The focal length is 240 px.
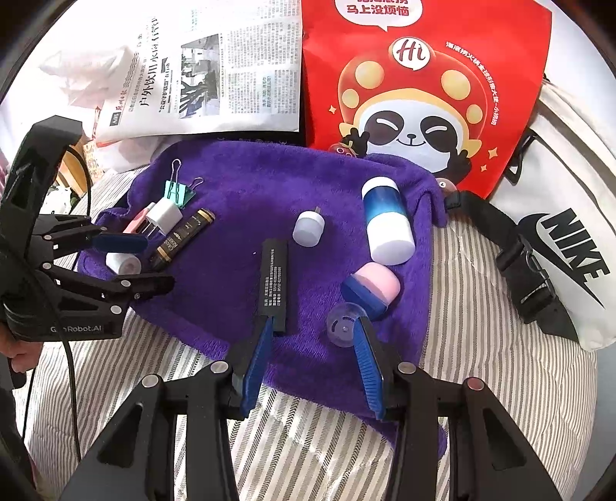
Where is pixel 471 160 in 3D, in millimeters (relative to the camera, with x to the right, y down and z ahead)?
(164, -105, 189)

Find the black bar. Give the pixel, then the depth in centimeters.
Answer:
[275, 281], 17.1 centimeters

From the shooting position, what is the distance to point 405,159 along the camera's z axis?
0.675 feet

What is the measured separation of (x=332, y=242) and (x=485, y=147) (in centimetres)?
18.7

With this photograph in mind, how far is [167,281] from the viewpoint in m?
0.16

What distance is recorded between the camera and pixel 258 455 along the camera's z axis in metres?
0.12

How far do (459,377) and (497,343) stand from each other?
0.05 m

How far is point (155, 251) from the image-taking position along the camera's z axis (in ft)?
0.63

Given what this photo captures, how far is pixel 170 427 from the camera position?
0.170 ft

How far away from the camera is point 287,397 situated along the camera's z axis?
140mm

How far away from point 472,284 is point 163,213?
30.7cm

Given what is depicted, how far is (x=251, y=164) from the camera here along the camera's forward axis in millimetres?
254

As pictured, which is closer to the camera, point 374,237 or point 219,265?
point 374,237

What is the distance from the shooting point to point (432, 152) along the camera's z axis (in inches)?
7.93

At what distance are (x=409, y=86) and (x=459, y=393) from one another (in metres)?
0.23

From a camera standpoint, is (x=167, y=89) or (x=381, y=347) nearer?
(x=381, y=347)

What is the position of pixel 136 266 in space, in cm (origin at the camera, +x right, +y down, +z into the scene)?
(-16.8, 0.5, 18.1)

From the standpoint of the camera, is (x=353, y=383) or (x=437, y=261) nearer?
(x=353, y=383)

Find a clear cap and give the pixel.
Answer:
(343, 324)
